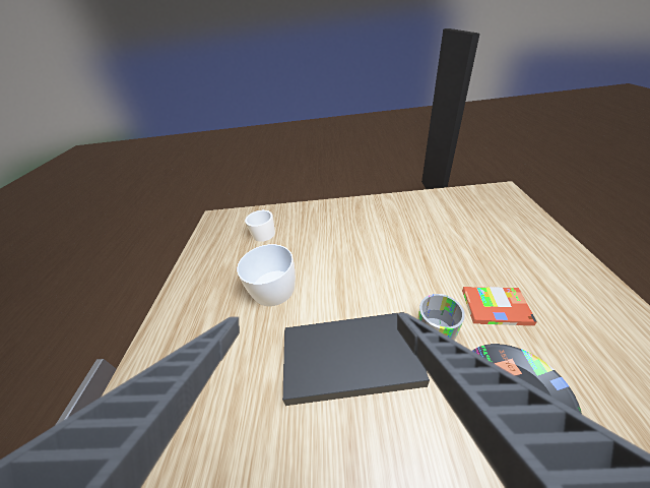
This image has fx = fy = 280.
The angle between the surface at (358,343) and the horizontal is 0 degrees.
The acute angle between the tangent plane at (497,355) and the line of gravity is 70 degrees.
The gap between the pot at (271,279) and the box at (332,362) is 67 mm.
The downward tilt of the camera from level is 40 degrees.
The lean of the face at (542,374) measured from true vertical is 71 degrees.
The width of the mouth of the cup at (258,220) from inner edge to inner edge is 62 mm.
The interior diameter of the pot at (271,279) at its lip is 105 mm.
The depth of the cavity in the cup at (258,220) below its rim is 50 mm.
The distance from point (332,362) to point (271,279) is 238 mm.
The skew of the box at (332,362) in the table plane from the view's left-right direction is 5 degrees.
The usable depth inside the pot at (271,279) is 70 mm.
